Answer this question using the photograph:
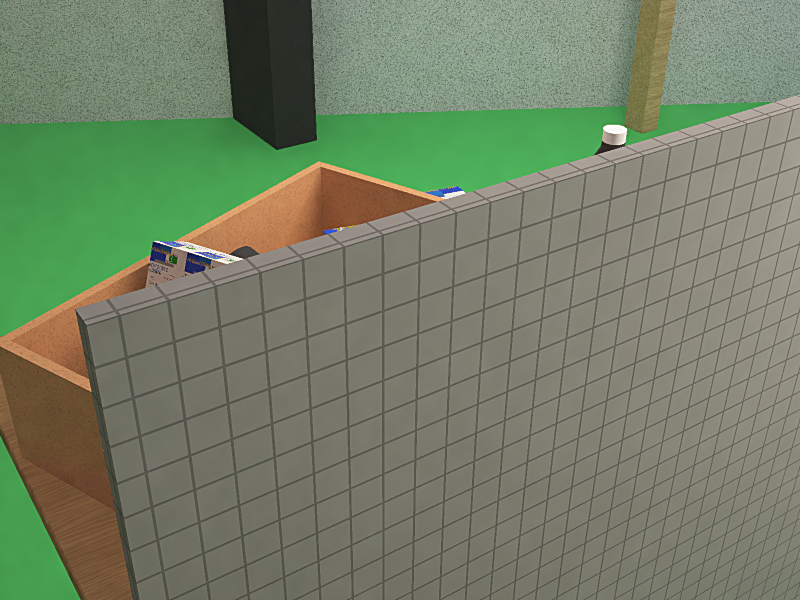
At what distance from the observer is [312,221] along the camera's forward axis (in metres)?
1.546

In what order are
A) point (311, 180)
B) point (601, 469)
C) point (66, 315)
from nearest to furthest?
point (601, 469)
point (66, 315)
point (311, 180)

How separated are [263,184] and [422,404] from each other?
10.949 feet

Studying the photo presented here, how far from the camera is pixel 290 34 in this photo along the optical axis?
13.308ft

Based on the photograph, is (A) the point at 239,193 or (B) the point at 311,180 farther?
(A) the point at 239,193

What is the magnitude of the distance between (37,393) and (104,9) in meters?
3.560

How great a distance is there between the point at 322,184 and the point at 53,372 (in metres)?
0.592

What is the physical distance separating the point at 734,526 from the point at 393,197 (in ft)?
2.152

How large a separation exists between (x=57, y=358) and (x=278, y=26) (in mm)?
3065

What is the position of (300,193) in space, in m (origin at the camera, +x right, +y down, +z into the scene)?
(-0.151, -0.161, 1.496)

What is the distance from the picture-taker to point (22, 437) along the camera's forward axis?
117.6 cm

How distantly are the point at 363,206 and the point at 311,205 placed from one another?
85mm

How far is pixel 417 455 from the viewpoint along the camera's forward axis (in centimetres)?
76.6

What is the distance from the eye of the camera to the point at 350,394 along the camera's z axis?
2.276 feet

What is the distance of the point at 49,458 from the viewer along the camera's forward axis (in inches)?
45.67

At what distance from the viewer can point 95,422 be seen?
3.475 feet

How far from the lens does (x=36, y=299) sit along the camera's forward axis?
323.6 cm

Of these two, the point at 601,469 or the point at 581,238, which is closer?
the point at 581,238

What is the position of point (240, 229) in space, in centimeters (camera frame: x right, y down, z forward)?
(-22.6, -10.0, 140.1)

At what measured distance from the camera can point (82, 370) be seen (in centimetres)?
122.3

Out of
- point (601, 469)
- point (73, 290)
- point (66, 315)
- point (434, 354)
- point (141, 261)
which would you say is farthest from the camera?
point (73, 290)

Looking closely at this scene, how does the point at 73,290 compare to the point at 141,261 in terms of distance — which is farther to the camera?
the point at 73,290

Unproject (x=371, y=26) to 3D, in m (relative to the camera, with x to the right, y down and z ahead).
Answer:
(-0.128, -1.227, 4.429)
